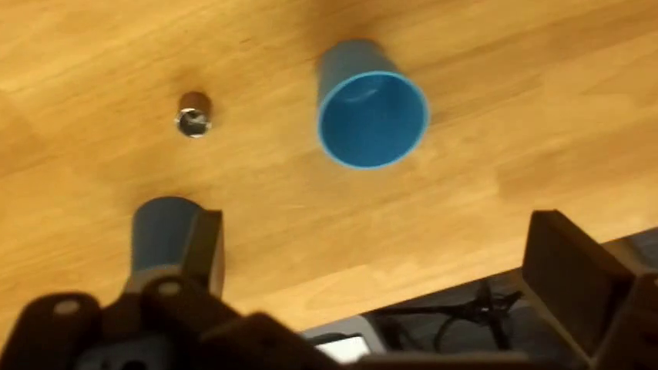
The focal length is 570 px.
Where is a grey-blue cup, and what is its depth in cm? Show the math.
Location: (373, 109)
Edges: (373, 42), (373, 168)
Apparent span = 168 - 42 = 126 px
True span ≈ 9.7 cm
Depth = focal length × true span / apparent span = 570 × 9.7 / 126 = 43.9 cm
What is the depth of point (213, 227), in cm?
14.6
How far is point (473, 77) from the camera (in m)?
0.47
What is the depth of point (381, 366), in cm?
9.5
